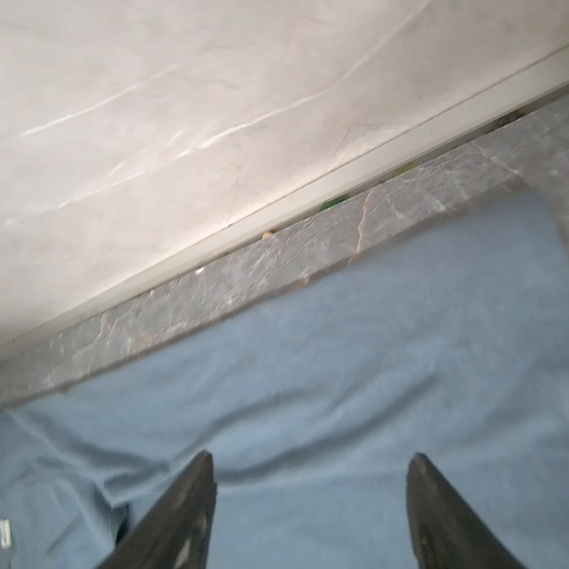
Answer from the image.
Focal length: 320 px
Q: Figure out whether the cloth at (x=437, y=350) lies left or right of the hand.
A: right
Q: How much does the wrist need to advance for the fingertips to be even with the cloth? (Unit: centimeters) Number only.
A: 9.6
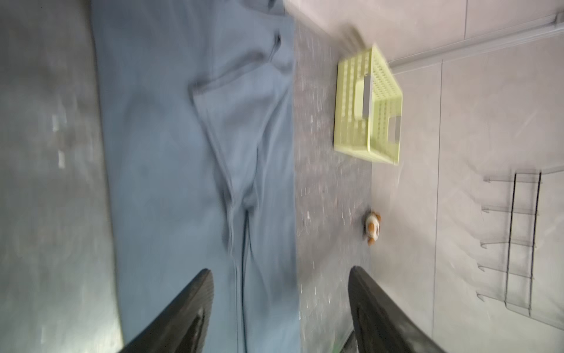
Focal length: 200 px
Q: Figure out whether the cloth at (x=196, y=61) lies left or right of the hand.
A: left
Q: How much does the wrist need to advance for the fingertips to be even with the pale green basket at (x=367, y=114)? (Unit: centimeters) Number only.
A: 32.9
